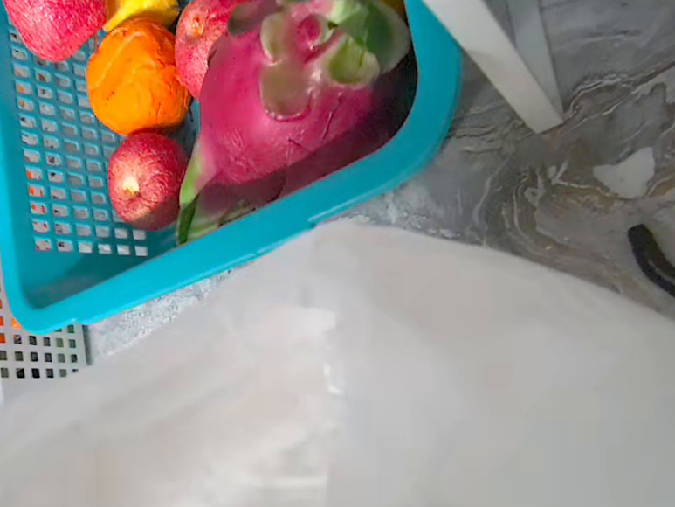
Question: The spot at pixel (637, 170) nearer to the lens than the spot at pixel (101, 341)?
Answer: yes

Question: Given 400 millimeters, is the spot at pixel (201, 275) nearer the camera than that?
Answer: yes

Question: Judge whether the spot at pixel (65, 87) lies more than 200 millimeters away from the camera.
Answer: yes

